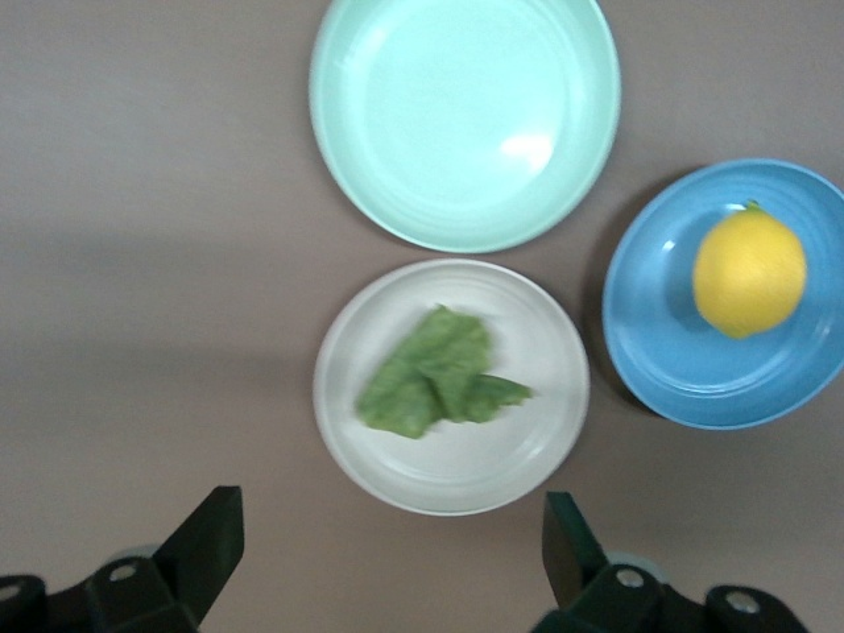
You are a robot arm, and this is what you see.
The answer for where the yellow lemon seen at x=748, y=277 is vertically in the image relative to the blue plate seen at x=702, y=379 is up.
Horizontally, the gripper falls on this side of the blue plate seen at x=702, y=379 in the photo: left
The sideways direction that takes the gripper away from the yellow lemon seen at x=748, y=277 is left.
